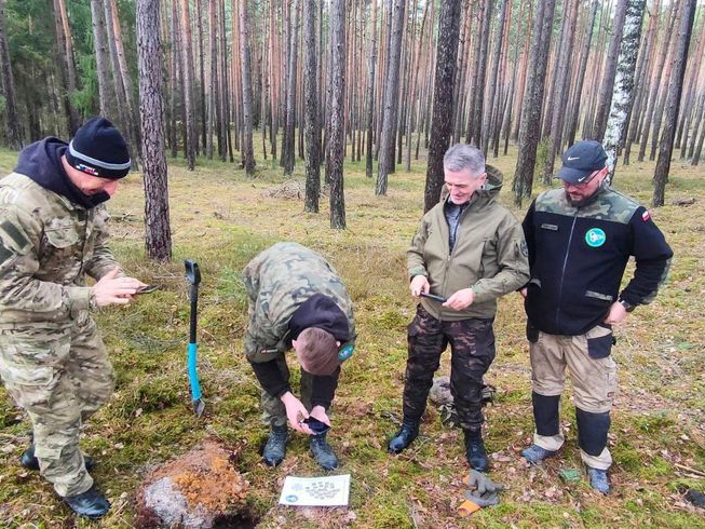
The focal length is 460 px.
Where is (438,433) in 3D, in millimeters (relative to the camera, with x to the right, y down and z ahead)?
(690, 1351, 3719)

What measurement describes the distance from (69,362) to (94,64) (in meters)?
19.2

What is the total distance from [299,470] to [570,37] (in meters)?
20.9

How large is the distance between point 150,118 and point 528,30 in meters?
24.5

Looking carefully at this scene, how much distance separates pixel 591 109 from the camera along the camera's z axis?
30.3m

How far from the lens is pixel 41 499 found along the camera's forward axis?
9.12ft

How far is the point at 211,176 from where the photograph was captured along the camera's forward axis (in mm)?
17466

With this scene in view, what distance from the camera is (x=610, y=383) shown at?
3076 mm

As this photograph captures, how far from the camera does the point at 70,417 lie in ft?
8.45

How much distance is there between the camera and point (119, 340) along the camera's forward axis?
184 inches

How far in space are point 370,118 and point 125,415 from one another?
17.8 meters

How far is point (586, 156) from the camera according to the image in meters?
2.78

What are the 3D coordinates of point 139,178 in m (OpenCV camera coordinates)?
(-6.99, -2.82, 15.25)

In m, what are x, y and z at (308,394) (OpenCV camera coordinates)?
(-0.31, 0.91, 3.24)

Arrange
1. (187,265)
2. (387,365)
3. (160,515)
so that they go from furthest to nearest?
1. (387,365)
2. (187,265)
3. (160,515)

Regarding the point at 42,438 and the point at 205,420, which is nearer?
the point at 42,438

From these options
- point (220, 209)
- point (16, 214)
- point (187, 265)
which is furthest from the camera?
point (220, 209)

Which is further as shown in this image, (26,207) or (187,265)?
(187,265)

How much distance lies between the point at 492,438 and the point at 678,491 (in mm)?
1221

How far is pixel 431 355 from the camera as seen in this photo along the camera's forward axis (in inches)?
128

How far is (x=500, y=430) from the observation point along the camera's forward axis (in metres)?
3.73

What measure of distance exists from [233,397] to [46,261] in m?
2.02

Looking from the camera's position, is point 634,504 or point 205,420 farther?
point 205,420
